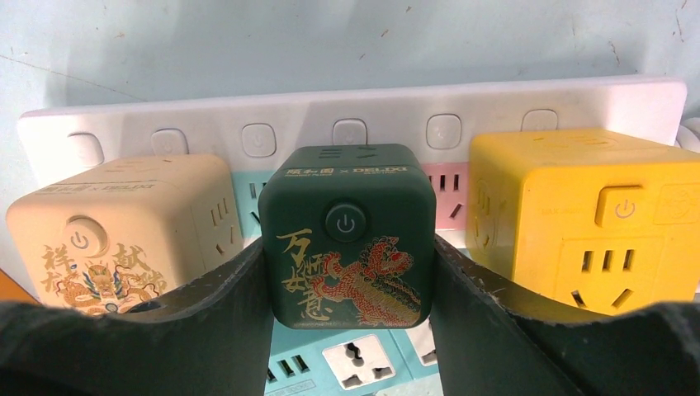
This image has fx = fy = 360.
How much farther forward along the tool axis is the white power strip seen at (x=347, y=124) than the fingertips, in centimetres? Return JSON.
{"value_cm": 4.4}
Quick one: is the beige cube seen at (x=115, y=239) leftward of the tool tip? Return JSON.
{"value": true}
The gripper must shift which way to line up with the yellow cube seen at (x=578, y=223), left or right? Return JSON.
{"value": "right"}
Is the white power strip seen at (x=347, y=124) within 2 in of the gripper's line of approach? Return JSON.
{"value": true}
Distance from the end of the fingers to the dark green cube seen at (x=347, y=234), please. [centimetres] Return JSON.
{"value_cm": 3.8}
